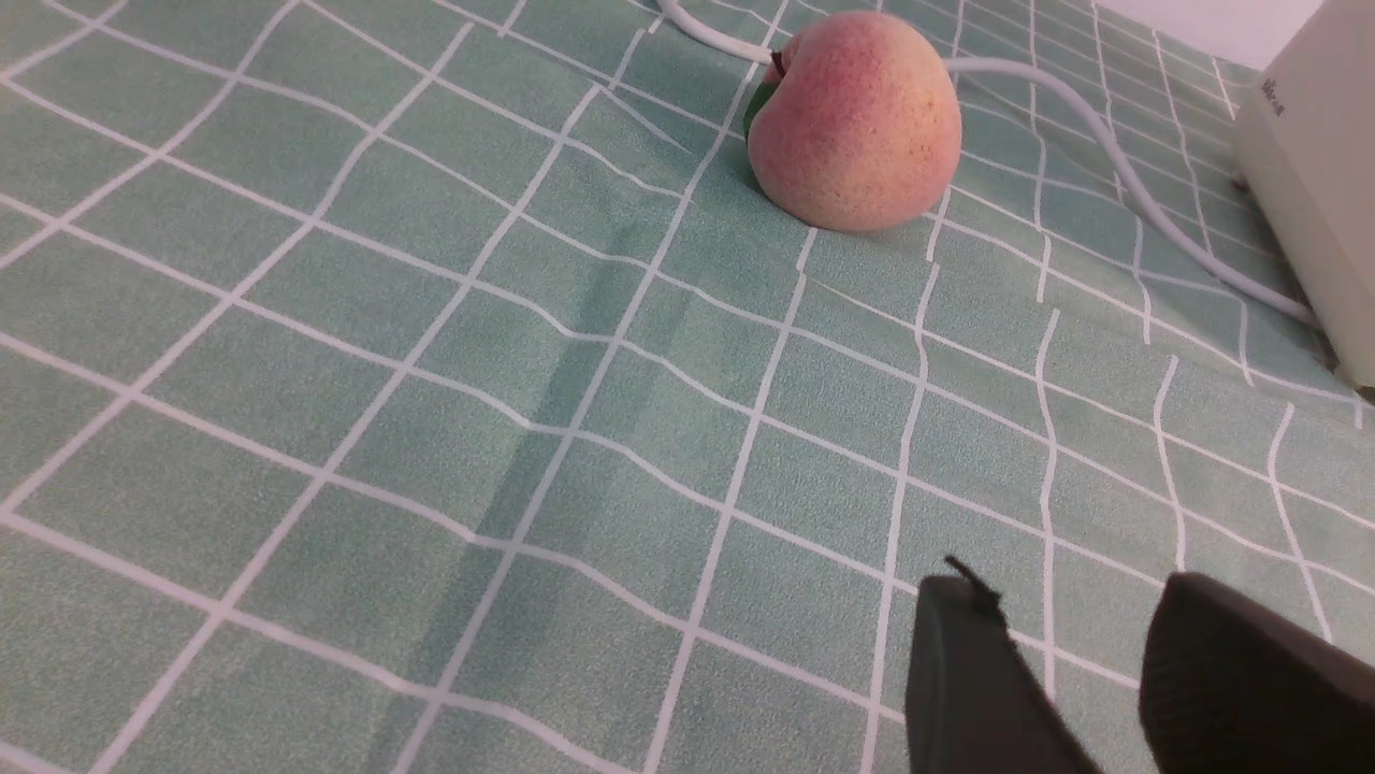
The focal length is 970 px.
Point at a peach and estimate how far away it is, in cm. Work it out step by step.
Position in the image: (852, 132)
Edges: (747, 121), (960, 121)
Apparent size = 960 - 747 = 213 px
True size ~ 7.4 cm
Distance from the camera = focal length * true size / apparent size = 970 * 7.4 / 213 = 33.7 cm
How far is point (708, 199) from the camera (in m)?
0.346
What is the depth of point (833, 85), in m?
0.319
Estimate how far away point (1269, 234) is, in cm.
50.8
